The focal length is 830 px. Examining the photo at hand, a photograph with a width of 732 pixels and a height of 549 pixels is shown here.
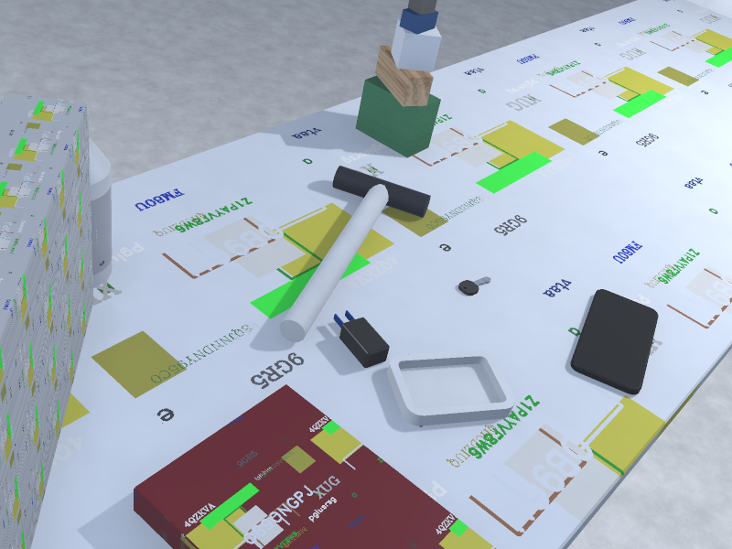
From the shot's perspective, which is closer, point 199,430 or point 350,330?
point 199,430

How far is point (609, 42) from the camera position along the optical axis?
1518mm

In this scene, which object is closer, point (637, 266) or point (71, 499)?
point (71, 499)

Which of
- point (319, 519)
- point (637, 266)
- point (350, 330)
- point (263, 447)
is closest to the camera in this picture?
point (319, 519)

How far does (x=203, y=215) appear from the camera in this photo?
871 mm

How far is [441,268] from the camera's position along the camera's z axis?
2.866 ft

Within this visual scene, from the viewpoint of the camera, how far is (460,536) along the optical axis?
58.4 cm

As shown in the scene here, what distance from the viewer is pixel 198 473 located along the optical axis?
0.585 meters

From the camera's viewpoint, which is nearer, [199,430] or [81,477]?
[81,477]

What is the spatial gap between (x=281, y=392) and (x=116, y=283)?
0.212 meters

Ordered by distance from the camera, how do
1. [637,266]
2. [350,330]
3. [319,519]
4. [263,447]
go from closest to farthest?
[319,519]
[263,447]
[350,330]
[637,266]

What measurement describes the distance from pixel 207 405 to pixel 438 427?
0.633 ft

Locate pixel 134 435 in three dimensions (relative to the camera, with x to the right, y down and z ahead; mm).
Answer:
(-178, 123, 633)

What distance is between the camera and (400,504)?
1.955ft

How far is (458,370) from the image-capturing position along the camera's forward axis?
2.463 ft

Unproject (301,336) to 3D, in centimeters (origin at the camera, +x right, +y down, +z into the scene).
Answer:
(-5.7, 5.5, 73.6)

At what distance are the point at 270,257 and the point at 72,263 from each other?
254 millimetres

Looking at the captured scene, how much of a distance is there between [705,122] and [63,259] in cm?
107.4

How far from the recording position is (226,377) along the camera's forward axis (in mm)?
697

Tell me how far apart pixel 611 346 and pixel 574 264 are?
0.462 feet

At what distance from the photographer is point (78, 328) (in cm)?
66.4

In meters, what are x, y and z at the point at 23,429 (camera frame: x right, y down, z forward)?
(-0.203, 0.092, 0.490)

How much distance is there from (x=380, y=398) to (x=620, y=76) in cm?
91.7
